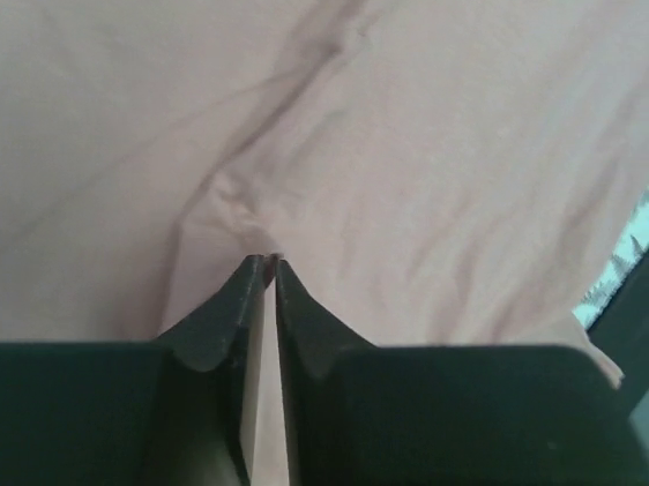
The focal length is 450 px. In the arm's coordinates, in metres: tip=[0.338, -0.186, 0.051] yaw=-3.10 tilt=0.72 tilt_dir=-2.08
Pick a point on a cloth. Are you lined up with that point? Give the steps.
Cloth: pixel (407, 113)
Where the gripper would land if lowered straight down: (229, 235)
Error right in the picture ~ 0.082 m
Error up in the picture ~ 0.045 m
Picture right, in the arm's axes = (cos(yaw), sin(yaw)) = (cos(-3.10), sin(-3.10)) = (-0.999, -0.042)
Picture up, in the arm's axes = (-sin(yaw), cos(yaw)) = (0.042, -0.999)
Move = error right * picture right + error up * picture up = 0.082 * (-0.999, -0.042) + 0.045 * (0.042, -0.999) = (-0.080, -0.048) m
New position = tip + move = (0.338, -0.186) + (-0.080, -0.048) = (0.258, -0.234) m
Length of the move = sqrt((-0.080)**2 + (-0.048)**2) = 0.093 m
Lined up (within 0.02 m)? 0.093 >= 0.02, so no
